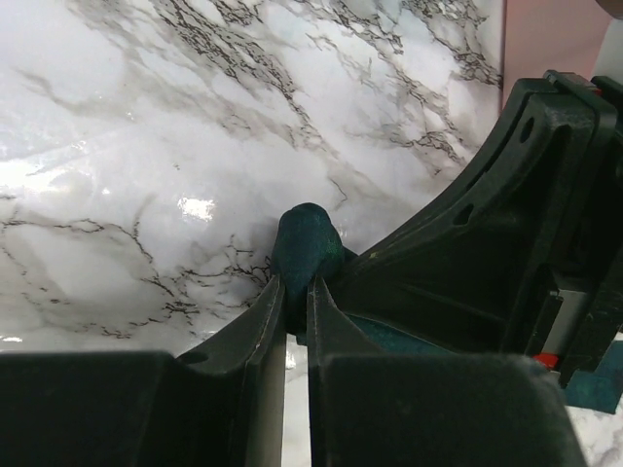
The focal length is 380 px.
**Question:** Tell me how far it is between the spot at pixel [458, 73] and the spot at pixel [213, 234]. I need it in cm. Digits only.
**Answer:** 21.2

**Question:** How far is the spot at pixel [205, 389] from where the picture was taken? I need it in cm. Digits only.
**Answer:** 4.1

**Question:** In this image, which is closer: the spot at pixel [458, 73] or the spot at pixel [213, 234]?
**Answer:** spot at pixel [213, 234]

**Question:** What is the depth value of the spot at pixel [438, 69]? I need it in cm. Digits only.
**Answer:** 25.7

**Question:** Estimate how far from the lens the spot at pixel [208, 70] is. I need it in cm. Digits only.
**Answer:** 16.7

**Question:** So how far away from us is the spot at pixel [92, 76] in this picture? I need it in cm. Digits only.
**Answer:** 14.2

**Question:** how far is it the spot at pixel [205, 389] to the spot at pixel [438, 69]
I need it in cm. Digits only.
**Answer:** 27.0

